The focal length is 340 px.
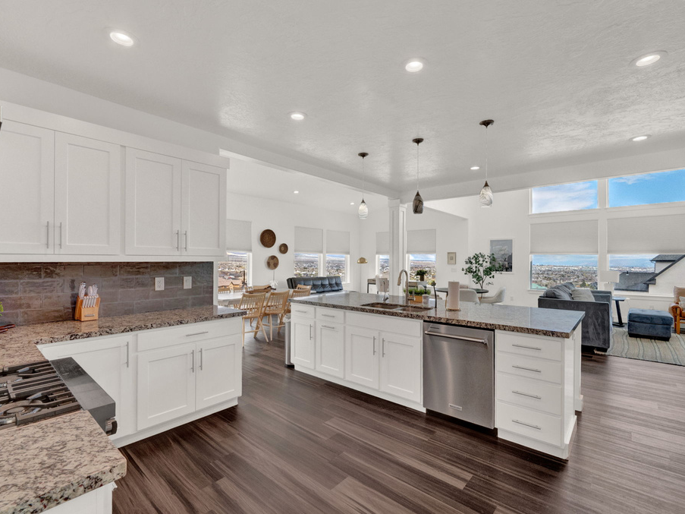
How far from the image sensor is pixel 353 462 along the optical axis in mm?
2312

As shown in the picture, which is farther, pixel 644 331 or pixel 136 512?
pixel 644 331

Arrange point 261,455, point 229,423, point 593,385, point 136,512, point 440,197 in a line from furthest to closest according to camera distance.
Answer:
point 440,197
point 593,385
point 229,423
point 261,455
point 136,512

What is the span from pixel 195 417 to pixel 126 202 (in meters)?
1.86

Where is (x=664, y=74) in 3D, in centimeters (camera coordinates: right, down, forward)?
(230, -131, 246)

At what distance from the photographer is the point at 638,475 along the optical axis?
7.25 feet

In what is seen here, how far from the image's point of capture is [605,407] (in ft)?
10.6

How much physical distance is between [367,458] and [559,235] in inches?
335

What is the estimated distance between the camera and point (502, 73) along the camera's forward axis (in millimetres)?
2422

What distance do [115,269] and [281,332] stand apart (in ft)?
12.9

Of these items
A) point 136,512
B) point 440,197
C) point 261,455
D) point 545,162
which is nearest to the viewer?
point 136,512

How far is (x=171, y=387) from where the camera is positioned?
2.61m

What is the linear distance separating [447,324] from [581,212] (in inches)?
298

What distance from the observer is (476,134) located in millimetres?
3586

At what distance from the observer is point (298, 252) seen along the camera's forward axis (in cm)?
972

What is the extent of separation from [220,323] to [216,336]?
11 cm

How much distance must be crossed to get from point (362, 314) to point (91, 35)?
295 centimetres

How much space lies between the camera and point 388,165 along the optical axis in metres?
4.76

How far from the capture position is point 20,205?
2.16 m

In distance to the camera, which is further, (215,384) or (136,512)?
(215,384)

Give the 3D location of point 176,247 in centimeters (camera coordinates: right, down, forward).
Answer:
(-145, -9, 292)

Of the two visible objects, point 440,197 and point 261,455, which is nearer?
point 261,455

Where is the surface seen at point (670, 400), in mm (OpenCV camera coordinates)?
(3249, 1424, 3412)
